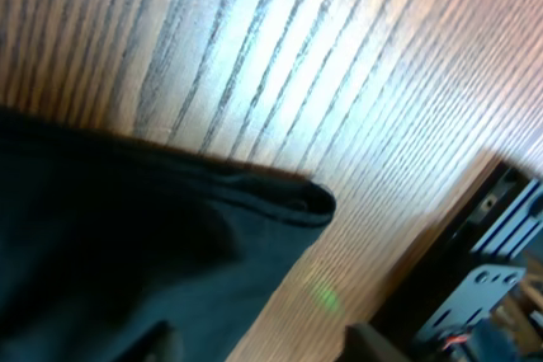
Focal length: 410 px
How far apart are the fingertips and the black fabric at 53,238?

7.3 cm from the fingertips.

